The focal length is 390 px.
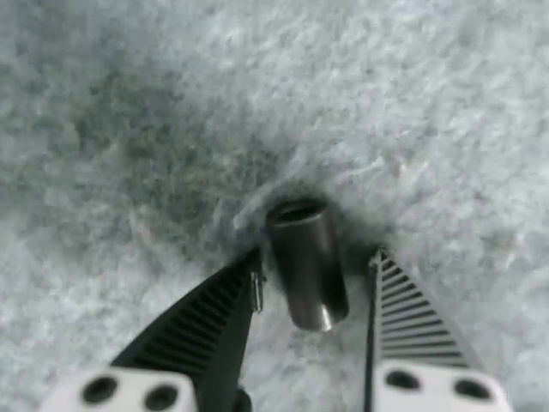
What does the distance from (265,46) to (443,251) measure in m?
0.074

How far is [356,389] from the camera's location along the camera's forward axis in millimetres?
123

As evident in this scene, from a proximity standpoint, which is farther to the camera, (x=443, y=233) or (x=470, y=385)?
(x=443, y=233)

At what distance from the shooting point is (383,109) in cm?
10.0

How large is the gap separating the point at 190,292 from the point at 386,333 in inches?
1.99

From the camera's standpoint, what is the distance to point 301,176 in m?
0.104

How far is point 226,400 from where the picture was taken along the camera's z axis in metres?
0.094

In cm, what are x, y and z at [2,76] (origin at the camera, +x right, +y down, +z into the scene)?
(-6.8, -3.2, 9.6)

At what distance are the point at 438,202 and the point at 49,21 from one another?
10.9 cm

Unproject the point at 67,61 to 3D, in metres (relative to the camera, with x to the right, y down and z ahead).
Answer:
(-0.051, -0.035, 0.095)

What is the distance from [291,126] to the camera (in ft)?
0.330

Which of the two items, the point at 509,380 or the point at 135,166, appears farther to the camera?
the point at 509,380

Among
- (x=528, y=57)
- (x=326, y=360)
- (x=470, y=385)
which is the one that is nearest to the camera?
(x=470, y=385)

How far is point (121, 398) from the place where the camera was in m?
0.070

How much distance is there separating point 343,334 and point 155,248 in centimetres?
6.1

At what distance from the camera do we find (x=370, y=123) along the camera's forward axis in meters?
0.101

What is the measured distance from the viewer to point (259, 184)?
0.342 ft

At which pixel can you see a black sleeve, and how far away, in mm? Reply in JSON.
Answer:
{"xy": [308, 261], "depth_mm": 101}
